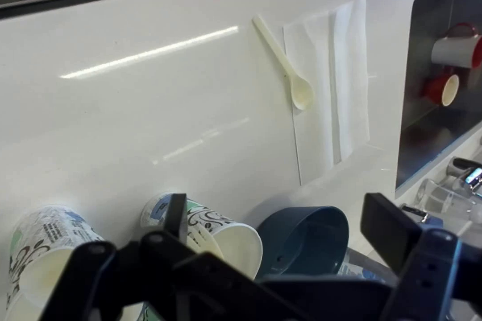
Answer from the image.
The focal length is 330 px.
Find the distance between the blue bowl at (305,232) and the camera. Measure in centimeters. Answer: 53.0 cm.
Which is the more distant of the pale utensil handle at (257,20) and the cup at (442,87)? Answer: The cup.
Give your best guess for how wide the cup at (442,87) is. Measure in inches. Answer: 3.9 in.
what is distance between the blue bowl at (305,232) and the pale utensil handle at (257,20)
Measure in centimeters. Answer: 33.3 cm.
